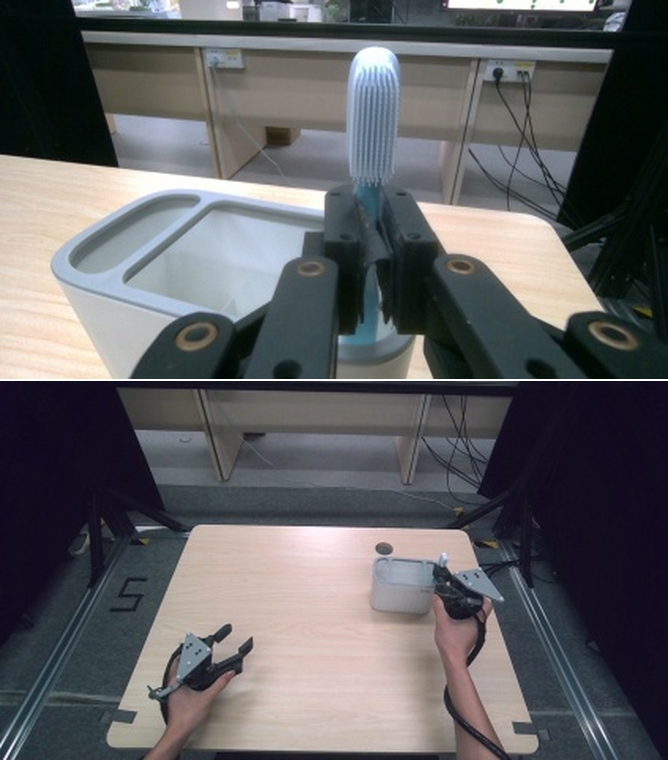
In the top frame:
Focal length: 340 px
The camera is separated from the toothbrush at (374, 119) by 9 centimetres.
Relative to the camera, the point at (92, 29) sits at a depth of 105 centimetres.
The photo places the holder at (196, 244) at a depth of 17 centimetres.
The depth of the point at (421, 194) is 172 centimetres.
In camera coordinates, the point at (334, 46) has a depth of 134 centimetres.
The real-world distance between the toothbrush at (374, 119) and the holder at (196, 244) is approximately 12 centimetres.
